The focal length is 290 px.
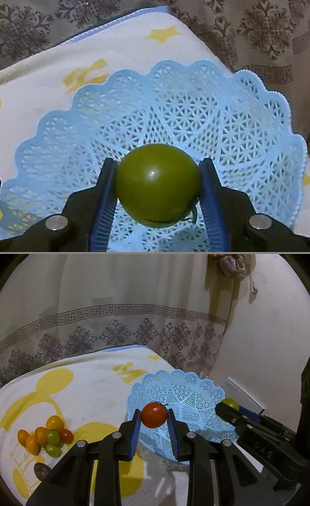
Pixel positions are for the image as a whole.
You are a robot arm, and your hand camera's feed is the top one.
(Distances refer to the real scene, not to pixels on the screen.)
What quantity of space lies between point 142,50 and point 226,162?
21.2cm

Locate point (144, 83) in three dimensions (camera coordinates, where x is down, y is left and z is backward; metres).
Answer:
(-0.039, 0.010, -0.270)

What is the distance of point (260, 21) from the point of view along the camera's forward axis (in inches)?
21.74

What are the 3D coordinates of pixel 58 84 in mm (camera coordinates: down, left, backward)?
(-55, 134, -391)

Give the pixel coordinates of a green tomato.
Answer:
(157,185)

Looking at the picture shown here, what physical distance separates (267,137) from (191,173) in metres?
0.107

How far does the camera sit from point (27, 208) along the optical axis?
0.662ft

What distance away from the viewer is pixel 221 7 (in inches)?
19.19

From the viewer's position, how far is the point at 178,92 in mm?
264

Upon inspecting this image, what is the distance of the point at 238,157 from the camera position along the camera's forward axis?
0.726 feet

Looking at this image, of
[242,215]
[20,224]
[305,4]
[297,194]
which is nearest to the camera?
[242,215]

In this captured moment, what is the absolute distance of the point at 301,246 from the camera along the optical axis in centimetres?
6.9

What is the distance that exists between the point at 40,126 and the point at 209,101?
5.87 inches

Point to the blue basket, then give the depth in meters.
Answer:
[254,106], 0.214 meters

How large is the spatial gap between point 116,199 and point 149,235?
101mm

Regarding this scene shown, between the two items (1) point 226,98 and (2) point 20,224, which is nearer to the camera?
(2) point 20,224

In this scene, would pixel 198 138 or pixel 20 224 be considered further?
pixel 198 138

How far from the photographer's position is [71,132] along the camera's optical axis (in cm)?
25.9

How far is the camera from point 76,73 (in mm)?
381
